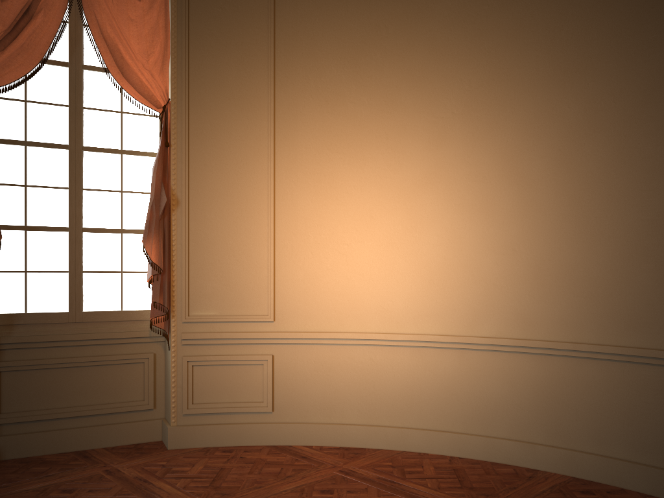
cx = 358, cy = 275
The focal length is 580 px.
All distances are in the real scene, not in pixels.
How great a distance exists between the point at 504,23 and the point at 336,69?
1.29 m

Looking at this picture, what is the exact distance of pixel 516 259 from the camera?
4.05 m

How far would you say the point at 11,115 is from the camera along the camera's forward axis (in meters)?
4.18

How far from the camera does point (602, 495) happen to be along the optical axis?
349cm

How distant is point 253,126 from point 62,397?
2526 millimetres

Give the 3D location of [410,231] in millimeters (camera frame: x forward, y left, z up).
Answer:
(4372, -392, 333)

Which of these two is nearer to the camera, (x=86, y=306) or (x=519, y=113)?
(x=519, y=113)

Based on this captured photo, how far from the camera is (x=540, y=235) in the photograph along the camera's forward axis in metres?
3.96

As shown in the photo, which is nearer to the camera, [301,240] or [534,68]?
[534,68]

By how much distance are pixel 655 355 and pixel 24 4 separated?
188 inches

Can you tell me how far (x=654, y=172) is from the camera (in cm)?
350

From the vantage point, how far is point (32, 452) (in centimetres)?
422

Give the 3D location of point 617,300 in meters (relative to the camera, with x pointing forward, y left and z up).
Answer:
(3.66, -1.65, -0.16)

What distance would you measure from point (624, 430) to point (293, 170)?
297cm

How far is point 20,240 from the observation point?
4.21 meters

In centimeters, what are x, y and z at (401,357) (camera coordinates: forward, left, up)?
(439, -32, -63)

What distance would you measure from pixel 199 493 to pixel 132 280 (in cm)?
184

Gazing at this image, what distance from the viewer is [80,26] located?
4.36 metres

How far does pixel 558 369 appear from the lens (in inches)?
153

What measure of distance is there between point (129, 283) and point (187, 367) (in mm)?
826
